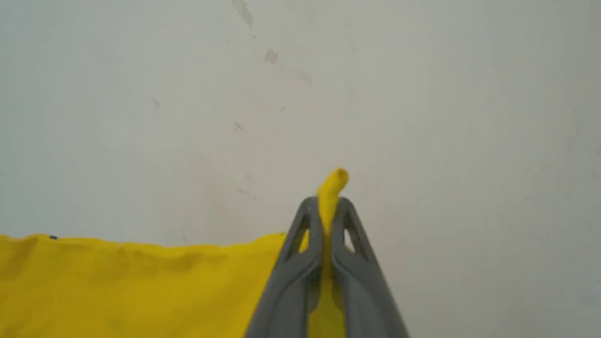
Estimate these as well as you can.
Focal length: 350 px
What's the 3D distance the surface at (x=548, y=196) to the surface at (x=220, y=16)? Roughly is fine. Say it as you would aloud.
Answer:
seventeen inches
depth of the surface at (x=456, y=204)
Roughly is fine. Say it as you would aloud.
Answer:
sixteen inches
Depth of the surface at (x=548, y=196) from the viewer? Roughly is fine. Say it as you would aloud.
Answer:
fourteen inches
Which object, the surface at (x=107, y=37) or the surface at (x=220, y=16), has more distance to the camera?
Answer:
the surface at (x=107, y=37)
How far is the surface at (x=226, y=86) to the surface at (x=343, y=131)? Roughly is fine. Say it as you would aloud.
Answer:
six inches
